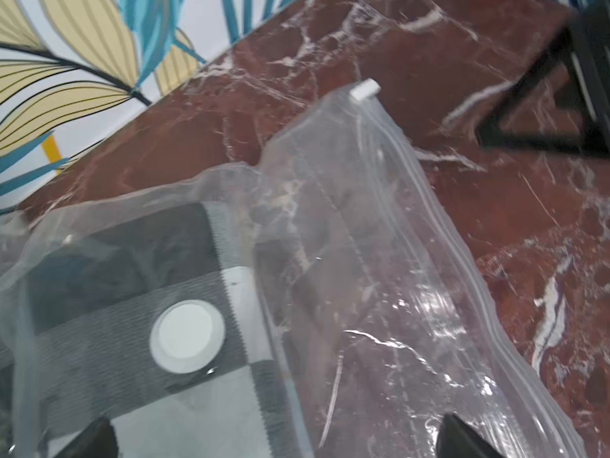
(1) Depth comparison between the point at 446,320 and the round white valve near 188,337: which is farther?
Solution: the point at 446,320
(2) How much more depth does the point at 54,185 have than the point at 427,361?
Solution: The point at 54,185 is 130 millimetres farther back.
(3) i need the depth for the point at 378,281
Solution: I'd say 346 millimetres.
(4) Measure the straight-line distance from the round white valve near 188,337 to the point at 83,197.
Solution: That's roughly 299 millimetres.
(5) Tell me the distance from the viewpoint to the point at 511,344.
Solution: The point at 511,344 sits about 312 millimetres away.
(6) What distance is there between the point at 378,281 and the point at 446,320?
Solution: It's about 68 millimetres.
(7) Give me the range from the camera to the point at 103,6.
Solution: 406 millimetres from the camera.
(8) Any idea how far the point at 103,6 is from the point at 54,185?
Solution: 227 millimetres or so.
